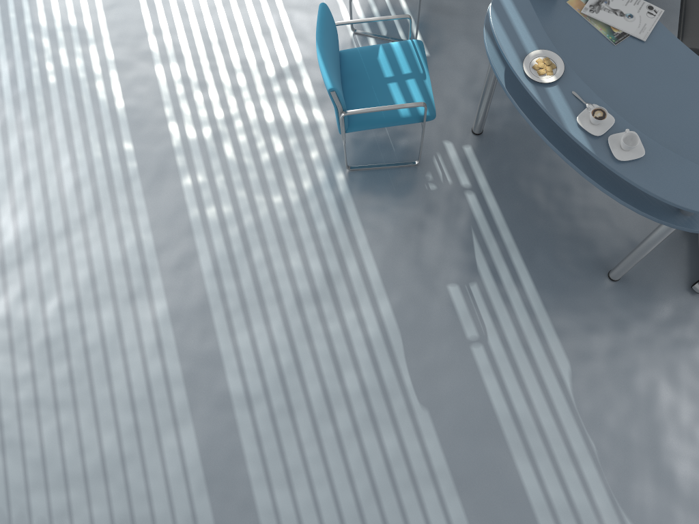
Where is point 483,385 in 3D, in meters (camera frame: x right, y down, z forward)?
(0.63, 0.58, 2.85)

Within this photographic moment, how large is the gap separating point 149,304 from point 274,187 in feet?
2.93

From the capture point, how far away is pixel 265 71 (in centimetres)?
354

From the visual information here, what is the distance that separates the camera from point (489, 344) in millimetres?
2915

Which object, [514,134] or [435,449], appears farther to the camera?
[514,134]

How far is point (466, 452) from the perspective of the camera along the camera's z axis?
108 inches

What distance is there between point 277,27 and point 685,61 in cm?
223

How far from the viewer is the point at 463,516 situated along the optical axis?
265cm

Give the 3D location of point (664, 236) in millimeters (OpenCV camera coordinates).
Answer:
(1288, -105, 2474)

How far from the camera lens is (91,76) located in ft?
11.8

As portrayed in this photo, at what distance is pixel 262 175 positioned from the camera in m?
3.30

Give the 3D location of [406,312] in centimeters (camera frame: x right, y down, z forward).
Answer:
(28, 25, 299)

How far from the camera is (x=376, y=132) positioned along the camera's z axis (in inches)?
132

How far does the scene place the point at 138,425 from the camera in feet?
9.35

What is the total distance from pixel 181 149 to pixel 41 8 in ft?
4.73

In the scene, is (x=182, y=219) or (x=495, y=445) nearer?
(x=495, y=445)

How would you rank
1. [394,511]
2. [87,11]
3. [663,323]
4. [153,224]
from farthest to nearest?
[87,11] → [153,224] → [663,323] → [394,511]

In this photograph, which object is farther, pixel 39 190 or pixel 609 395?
pixel 39 190

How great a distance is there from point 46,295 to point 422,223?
6.46ft

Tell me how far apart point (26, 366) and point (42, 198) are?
93 cm

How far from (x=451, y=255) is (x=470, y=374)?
611mm

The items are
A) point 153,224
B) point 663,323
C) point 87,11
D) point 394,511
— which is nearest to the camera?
point 394,511

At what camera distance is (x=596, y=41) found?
2596mm
